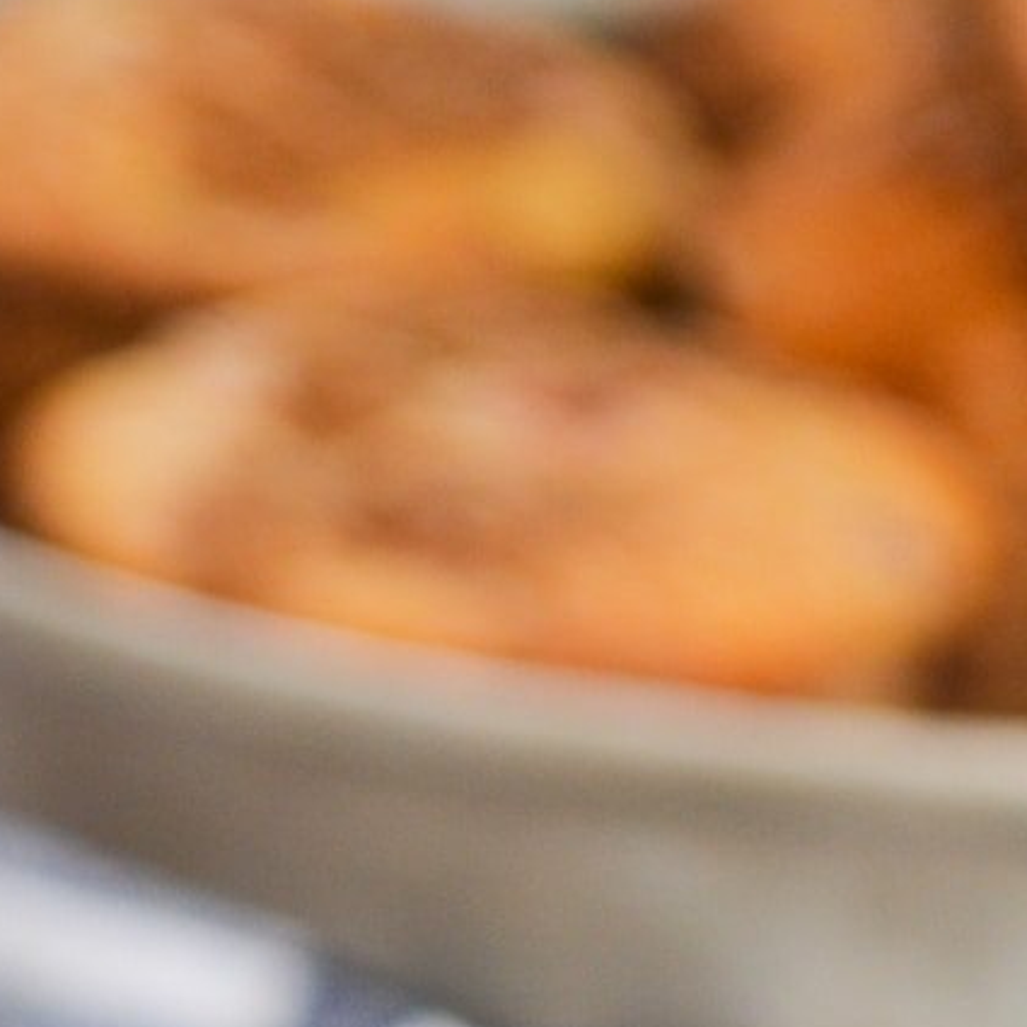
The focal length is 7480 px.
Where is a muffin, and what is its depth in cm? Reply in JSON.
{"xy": [515, 491], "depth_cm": 55.6}
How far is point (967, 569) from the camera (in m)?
0.562
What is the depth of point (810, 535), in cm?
55.4
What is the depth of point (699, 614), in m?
0.546
